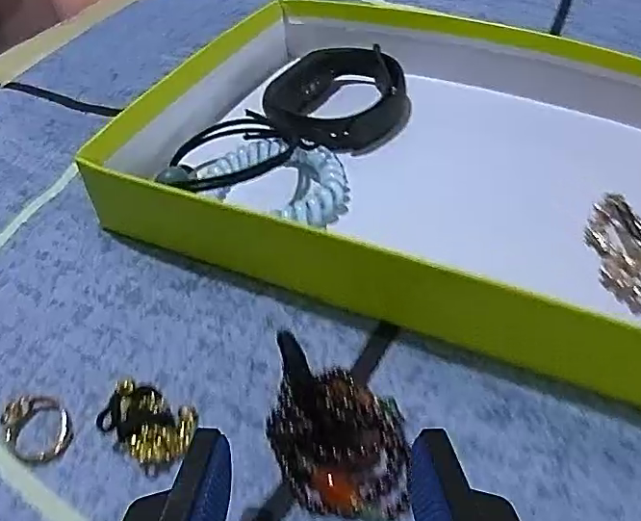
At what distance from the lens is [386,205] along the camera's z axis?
0.208 metres

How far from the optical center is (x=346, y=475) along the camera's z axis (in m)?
0.133

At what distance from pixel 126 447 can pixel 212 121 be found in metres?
0.160

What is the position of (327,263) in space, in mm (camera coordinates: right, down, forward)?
(2, 1, 164)

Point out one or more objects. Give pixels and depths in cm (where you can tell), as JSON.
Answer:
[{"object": "lime-green box", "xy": [474, 307], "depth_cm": 14.8}, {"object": "gold ring", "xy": [38, 426]}, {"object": "dark beaded bracelet", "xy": [342, 453]}, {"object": "black wristband", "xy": [340, 95], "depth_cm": 26.6}]

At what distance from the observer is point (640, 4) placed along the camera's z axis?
326mm

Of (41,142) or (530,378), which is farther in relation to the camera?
(41,142)

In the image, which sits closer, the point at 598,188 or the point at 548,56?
the point at 598,188

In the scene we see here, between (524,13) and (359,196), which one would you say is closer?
(359,196)

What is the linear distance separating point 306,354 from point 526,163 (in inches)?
4.69

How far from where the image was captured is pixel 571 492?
0.431 feet

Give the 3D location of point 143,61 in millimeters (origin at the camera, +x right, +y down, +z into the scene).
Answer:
(-102, -116, 320)

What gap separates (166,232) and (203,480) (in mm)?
113

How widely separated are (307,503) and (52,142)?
222 millimetres

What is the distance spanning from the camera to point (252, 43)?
0.896ft

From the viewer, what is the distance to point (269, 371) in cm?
16.6

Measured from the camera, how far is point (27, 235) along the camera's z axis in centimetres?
22.1

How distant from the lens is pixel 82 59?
0.338 m
